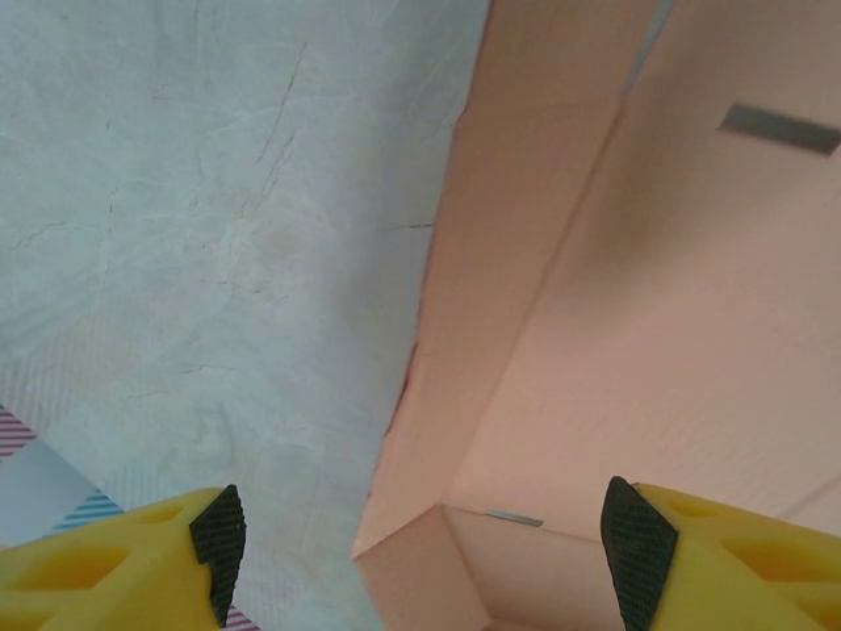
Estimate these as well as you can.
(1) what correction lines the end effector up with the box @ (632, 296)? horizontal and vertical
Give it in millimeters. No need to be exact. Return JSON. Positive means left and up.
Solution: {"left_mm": -59, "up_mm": 14}
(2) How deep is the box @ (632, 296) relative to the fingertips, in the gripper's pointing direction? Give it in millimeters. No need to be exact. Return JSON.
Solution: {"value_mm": 64}
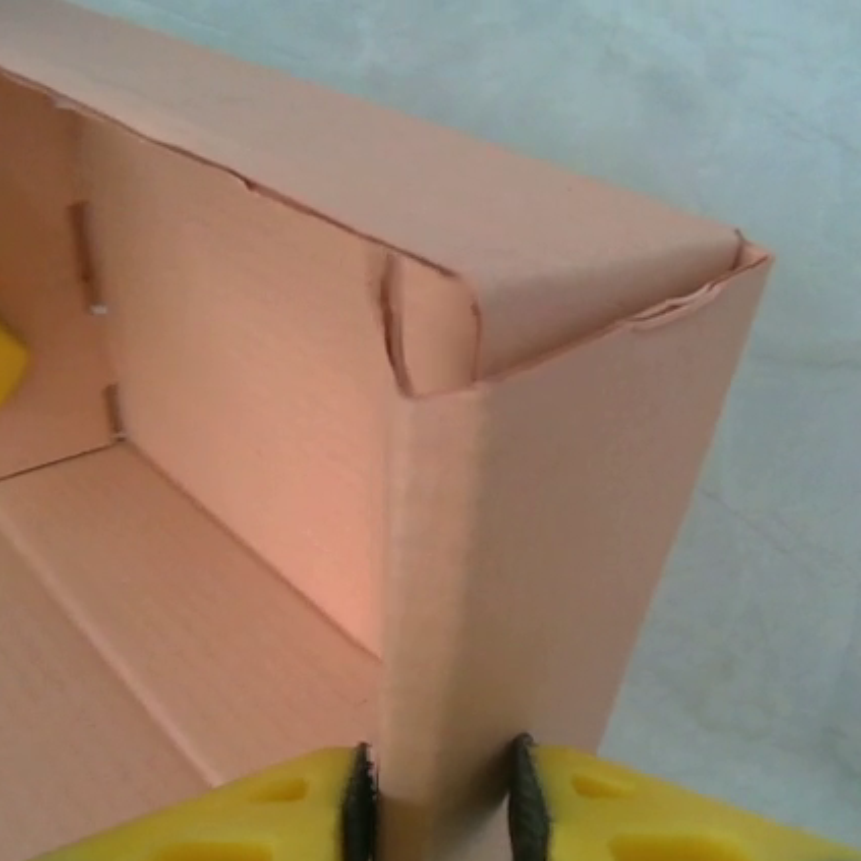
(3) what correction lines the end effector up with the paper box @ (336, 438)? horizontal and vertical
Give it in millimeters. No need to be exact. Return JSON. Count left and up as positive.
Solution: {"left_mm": 20, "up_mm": 10}
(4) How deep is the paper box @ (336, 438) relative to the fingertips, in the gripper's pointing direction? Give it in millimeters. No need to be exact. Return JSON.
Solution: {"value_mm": 80}
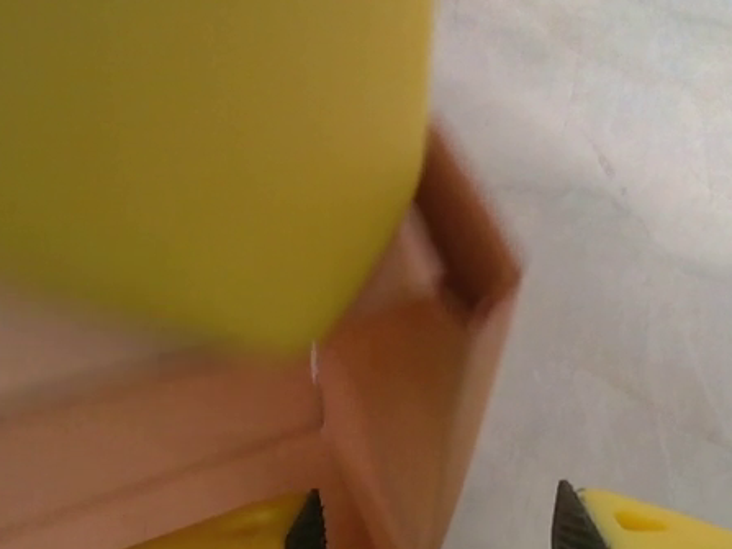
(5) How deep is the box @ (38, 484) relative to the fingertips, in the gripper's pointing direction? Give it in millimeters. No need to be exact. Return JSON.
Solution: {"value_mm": 26}
